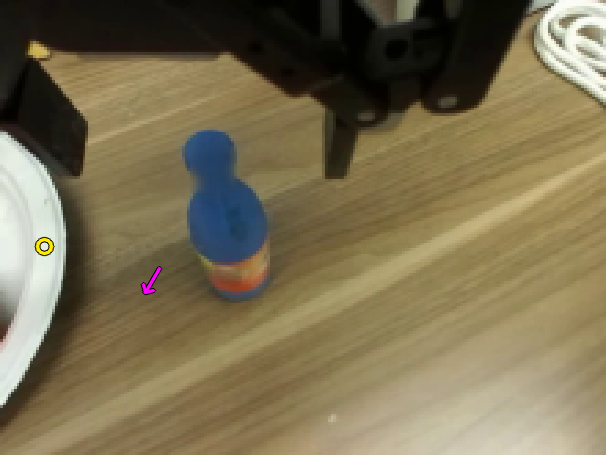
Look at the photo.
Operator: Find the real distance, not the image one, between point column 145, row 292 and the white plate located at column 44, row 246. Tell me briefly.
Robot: Roughly 5.4 cm.
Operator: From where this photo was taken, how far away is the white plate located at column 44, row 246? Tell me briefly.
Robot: Estimated at 22.8 cm.
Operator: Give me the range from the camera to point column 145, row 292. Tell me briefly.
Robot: 24.1 cm from the camera.
